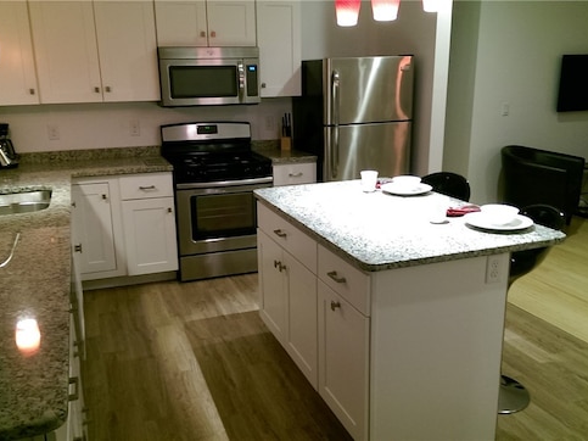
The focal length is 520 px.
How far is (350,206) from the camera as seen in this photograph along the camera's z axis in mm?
2482

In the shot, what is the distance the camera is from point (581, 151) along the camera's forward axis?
583cm

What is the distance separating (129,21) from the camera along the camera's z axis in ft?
12.2

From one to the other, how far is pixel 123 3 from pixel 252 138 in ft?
4.83

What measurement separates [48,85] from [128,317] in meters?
1.71

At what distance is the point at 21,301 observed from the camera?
142cm

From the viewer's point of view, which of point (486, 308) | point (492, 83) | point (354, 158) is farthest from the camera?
point (492, 83)

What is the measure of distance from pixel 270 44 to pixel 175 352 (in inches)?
97.3

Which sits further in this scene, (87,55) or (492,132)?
(492,132)

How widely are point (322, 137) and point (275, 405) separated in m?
2.18

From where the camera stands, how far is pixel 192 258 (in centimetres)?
400

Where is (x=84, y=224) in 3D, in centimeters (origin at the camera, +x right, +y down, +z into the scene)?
(-149, 3, 370)

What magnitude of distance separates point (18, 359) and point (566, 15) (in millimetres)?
5858

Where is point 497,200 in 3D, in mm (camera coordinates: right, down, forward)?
(2095, -207, 5453)

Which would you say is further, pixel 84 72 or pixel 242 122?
pixel 242 122

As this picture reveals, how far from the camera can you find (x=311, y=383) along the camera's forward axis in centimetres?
241

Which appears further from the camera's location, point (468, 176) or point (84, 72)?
point (468, 176)

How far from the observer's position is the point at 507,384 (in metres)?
2.57

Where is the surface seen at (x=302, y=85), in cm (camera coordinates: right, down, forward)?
(7, -110, 429)

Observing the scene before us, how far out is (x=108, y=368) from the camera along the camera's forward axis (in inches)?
111

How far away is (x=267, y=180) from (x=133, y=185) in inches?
39.2

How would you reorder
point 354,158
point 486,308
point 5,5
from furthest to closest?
point 354,158 → point 5,5 → point 486,308

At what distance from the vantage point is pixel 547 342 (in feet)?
9.84
